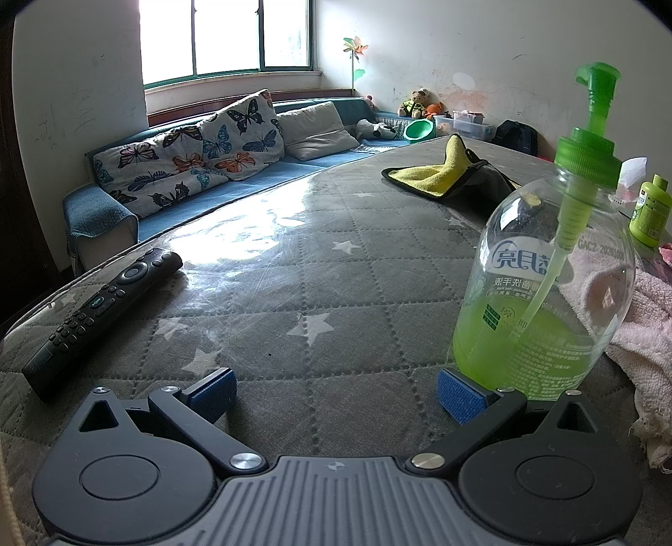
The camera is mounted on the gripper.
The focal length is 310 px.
- sensor-to-spot at pixel <312, 444> distance: 13.6 centimetres.
- measured distance the spot at pixel <591, 384> to the spot at pixel <575, 172>: 14.1 centimetres.
- nearer to lens (the spot at pixel <404, 365> / the spot at pixel <245, 70>): The spot at pixel <404, 365>.
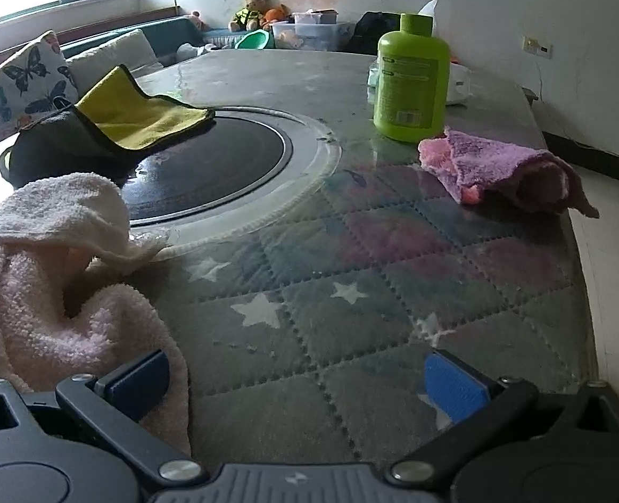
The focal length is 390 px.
- sensor-to-spot at pixel <423, 370> distance: 15.4 centimetres.
- measured distance the spot at pixel <285, 68> to the spot at pixel <418, 321>: 57.4 centimetres.
- nearer to lens (the spot at pixel <285, 68> / the spot at pixel <457, 337>): The spot at pixel <457, 337>.
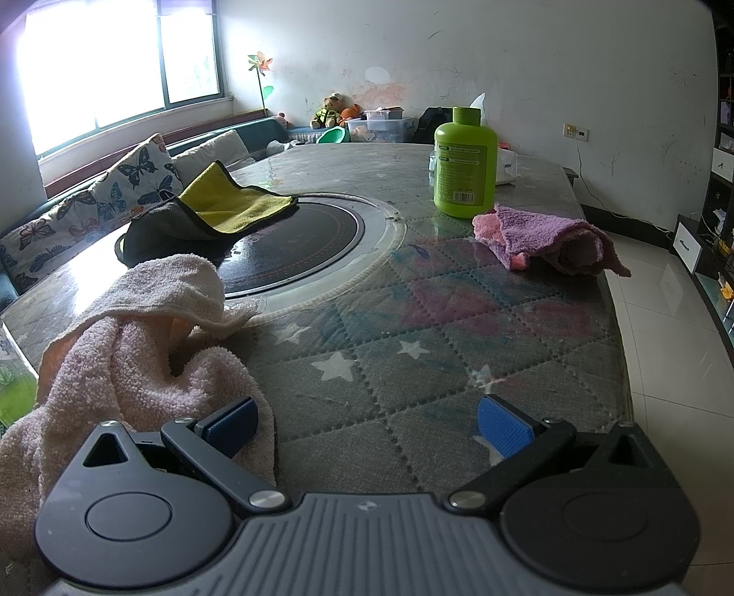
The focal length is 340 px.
- sensor-to-spot at pixel <379, 93> distance: 213.9 centimetres.
- measured distance the spot at pixel <379, 93> to the spot at pixel <558, 189>: 225.0 centimetres.
- nearer to lens (the spot at pixel <562, 85> / the spot at pixel <135, 109>): The spot at pixel <562, 85>.
